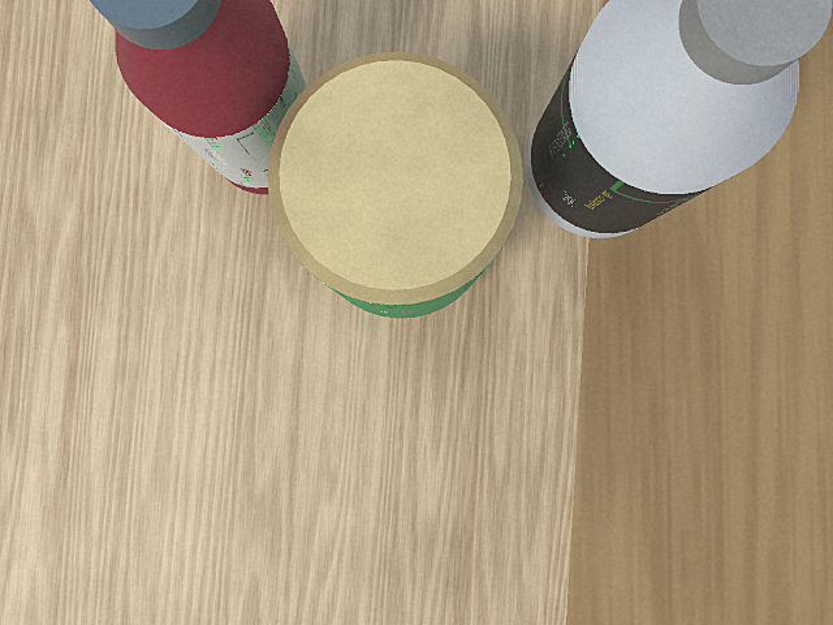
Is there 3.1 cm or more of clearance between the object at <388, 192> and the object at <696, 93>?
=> no
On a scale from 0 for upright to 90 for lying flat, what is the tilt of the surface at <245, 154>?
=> approximately 0°
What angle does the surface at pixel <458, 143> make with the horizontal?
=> approximately 0°
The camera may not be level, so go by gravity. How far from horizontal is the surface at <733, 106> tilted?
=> approximately 61°
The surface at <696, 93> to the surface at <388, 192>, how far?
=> approximately 8.5 cm
